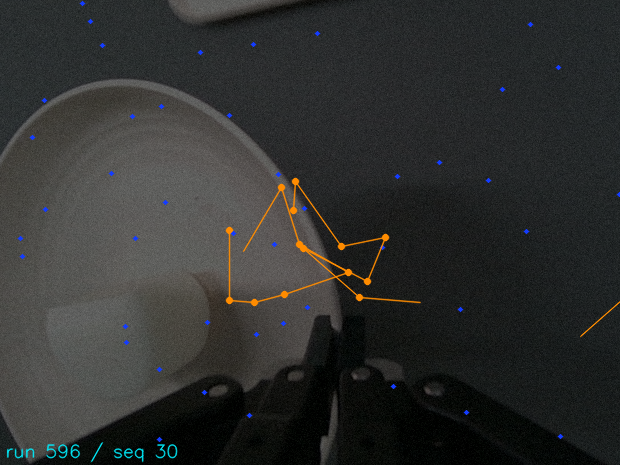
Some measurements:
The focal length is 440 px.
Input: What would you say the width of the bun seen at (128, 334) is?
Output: Close to 37 millimeters.
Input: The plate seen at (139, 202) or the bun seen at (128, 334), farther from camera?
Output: The more distant is the plate.
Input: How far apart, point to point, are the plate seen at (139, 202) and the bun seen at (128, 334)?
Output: Close to 65 millimeters.
